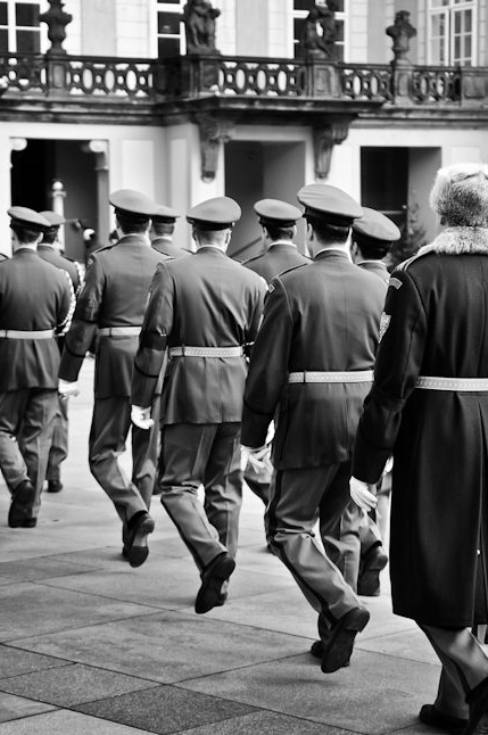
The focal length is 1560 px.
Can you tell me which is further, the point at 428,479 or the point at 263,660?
the point at 263,660

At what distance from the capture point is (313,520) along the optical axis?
621 cm

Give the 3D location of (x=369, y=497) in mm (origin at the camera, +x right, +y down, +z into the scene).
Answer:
(427, 444, 5297)

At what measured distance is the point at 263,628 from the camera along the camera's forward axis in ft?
22.2

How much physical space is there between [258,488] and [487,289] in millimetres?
4026

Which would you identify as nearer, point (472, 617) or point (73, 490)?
point (472, 617)

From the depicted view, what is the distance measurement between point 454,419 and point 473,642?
28.2 inches

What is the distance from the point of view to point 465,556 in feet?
16.4

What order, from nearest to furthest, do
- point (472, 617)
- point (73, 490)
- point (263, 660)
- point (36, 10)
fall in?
1. point (472, 617)
2. point (263, 660)
3. point (73, 490)
4. point (36, 10)

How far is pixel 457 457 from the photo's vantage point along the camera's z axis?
5015 mm

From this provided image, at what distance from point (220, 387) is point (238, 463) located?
394mm

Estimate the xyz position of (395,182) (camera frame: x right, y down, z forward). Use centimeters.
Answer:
(312, -381, 3215)

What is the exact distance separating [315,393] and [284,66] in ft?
69.9

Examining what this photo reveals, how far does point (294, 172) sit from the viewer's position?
2866 centimetres

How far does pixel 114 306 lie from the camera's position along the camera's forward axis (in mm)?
8907

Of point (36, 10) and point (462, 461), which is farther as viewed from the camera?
point (36, 10)

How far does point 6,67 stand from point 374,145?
7.20 m

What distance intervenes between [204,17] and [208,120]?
1.69m

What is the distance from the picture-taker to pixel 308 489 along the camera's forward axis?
20.5 ft

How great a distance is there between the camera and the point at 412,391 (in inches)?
197

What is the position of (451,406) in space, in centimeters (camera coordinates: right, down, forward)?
(67, 13, 502)

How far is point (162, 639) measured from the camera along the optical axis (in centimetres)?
653

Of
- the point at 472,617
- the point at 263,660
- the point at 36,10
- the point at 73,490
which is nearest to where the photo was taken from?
the point at 472,617
